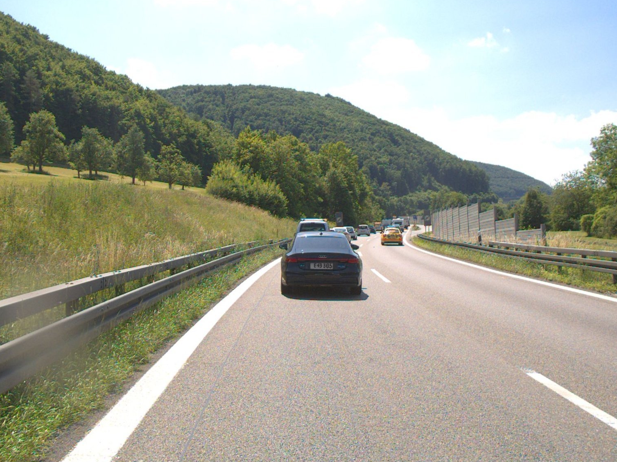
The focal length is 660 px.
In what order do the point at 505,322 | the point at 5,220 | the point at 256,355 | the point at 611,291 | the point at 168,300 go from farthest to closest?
1. the point at 5,220
2. the point at 611,291
3. the point at 505,322
4. the point at 168,300
5. the point at 256,355

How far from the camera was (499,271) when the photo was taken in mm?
24111

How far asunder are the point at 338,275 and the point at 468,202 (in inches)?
1283

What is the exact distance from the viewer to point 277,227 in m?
68.7

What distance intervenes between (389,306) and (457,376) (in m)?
5.97

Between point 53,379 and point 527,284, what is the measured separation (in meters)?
15.5

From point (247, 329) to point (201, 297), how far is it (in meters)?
1.72

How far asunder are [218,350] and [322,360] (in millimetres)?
1430

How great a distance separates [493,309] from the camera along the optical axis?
41.9 feet

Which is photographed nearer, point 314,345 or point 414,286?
point 314,345

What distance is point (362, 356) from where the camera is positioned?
805 cm

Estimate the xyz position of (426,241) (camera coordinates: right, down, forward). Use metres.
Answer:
(9.54, 0.76, 53.81)

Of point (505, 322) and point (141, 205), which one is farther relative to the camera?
point (141, 205)

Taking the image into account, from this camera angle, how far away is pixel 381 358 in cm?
783

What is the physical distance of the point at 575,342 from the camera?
938 centimetres

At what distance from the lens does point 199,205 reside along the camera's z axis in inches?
2037

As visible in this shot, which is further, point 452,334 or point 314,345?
point 452,334

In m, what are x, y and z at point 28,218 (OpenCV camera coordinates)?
(-8.27, -0.34, 19.30)

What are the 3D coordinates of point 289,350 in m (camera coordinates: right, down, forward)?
(-0.24, 1.44, 8.36)

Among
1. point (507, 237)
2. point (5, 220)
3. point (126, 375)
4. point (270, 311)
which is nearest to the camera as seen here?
point (126, 375)

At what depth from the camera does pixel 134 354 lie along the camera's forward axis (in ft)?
22.8

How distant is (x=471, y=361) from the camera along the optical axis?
7.88 m

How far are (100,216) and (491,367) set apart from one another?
810 inches
